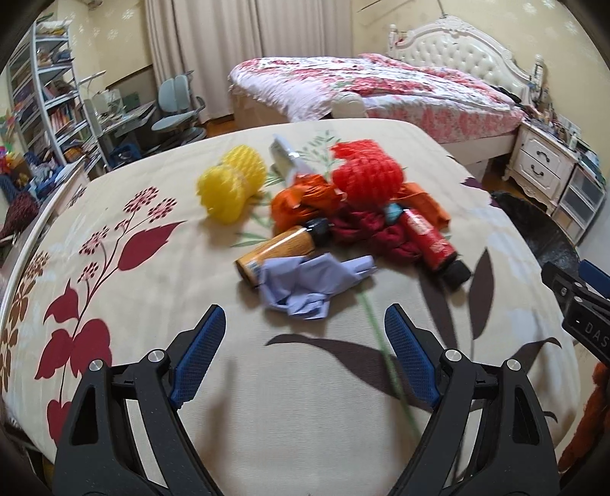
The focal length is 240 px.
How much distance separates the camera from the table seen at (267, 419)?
~3.8 inches
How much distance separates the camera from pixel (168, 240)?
~7.6 inches
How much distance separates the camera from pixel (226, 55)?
~73.4 inches
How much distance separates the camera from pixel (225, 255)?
~6.9 inches
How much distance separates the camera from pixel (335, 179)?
~6.7 inches
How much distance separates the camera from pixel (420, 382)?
~2.7 inches
